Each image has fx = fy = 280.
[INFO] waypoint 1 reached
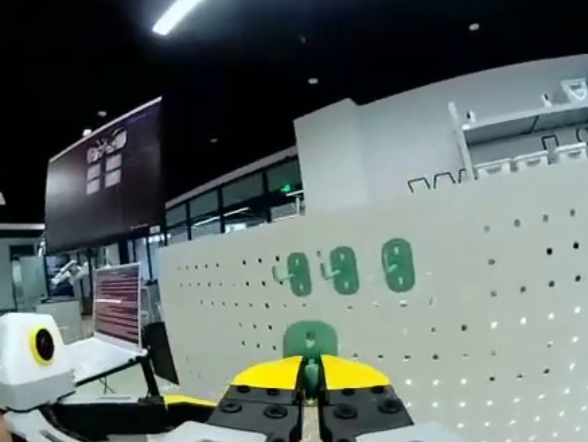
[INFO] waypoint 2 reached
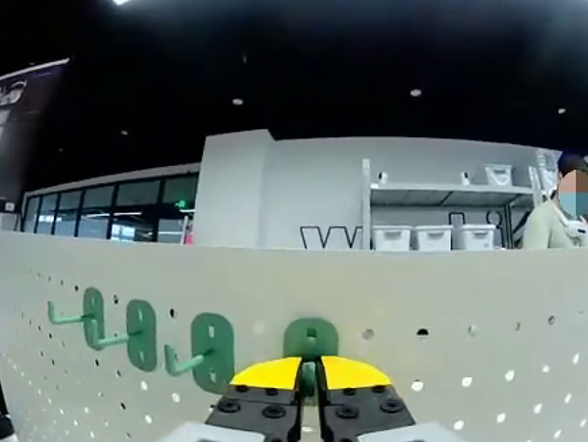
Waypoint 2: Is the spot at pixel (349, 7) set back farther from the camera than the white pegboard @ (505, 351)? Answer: yep
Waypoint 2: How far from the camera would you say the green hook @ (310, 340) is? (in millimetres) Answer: about 121 mm
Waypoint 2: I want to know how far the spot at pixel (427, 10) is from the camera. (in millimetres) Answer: about 1388 mm
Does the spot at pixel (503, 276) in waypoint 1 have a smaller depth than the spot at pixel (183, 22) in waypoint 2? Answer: yep
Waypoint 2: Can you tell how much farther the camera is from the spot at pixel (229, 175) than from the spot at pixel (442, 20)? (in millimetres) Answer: about 1369 mm
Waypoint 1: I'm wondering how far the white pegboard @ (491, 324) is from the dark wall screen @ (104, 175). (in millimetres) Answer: about 860 mm
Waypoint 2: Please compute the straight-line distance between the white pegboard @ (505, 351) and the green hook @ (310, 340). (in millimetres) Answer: about 98 mm
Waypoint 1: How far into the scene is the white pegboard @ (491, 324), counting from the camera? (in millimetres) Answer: about 175 mm
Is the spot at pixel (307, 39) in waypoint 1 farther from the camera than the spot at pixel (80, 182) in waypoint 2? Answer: nope
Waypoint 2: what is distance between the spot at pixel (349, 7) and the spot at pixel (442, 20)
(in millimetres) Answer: about 671 mm
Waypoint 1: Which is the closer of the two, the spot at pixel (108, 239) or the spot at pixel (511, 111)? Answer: the spot at pixel (108, 239)
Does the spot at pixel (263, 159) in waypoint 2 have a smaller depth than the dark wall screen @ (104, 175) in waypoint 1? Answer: nope
